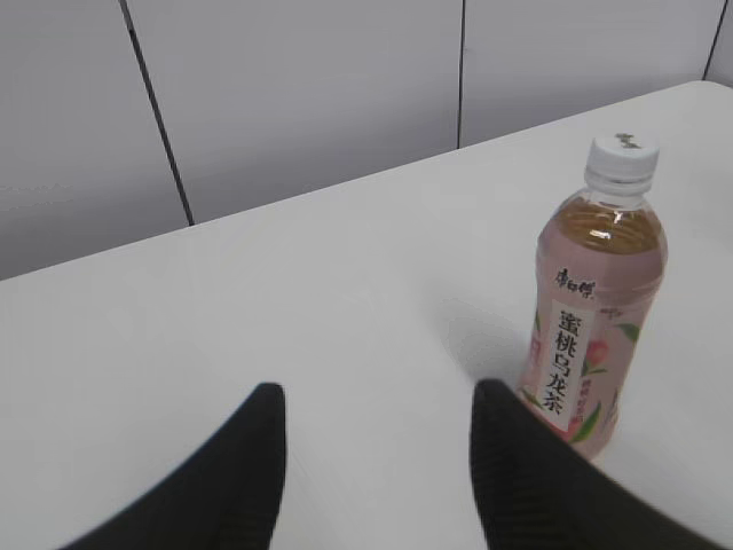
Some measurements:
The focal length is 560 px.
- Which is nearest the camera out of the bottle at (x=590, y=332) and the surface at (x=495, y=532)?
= surface at (x=495, y=532)
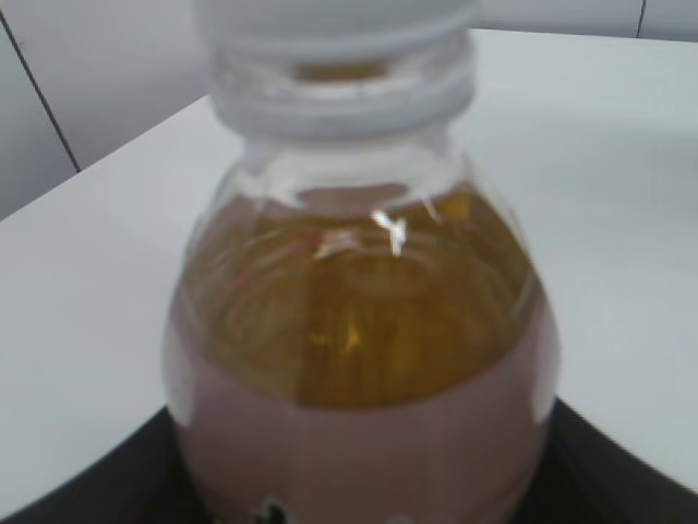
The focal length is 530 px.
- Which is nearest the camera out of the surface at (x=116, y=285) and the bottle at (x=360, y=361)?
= bottle at (x=360, y=361)
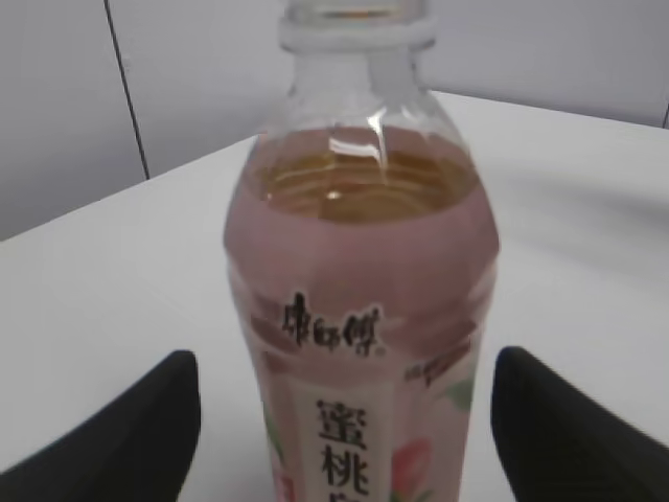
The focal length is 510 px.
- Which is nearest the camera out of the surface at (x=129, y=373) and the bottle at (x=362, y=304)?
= bottle at (x=362, y=304)
